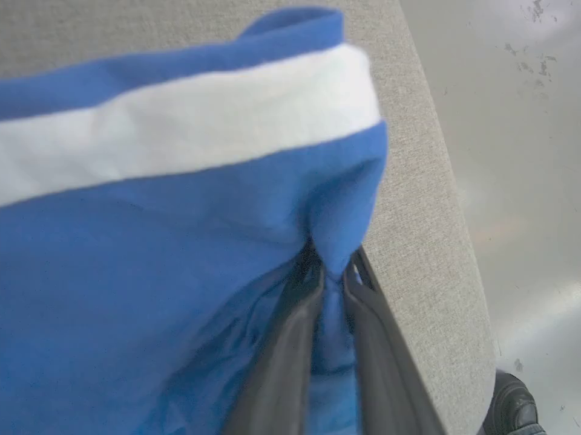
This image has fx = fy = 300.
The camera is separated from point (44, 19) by 125 millimetres.
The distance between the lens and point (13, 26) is 122 millimetres.
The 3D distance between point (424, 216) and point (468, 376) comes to 115 millimetres.
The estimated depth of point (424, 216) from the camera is 190 millimetres.
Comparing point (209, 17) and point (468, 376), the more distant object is point (468, 376).
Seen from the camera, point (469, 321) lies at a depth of 195 millimetres.
